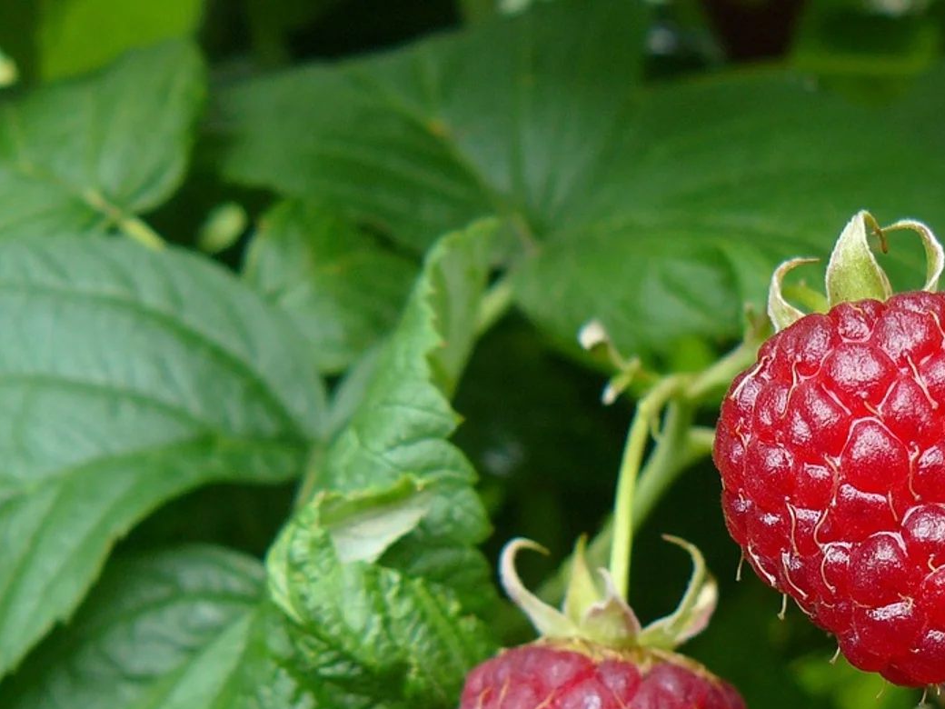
[request] Length of the straight line joining the raspberry stem at pixel (633, 475) and the ripe red raspberry at pixel (906, 483)? Use centimeters. Reply in plain English.
[reply] ~2.7 cm
[request] What's the distance to the ripe red raspberry at pixel (906, 483) from the camera position? Use centimeters. Reply in plain English.
[reply] Its depth is about 11.4 cm.
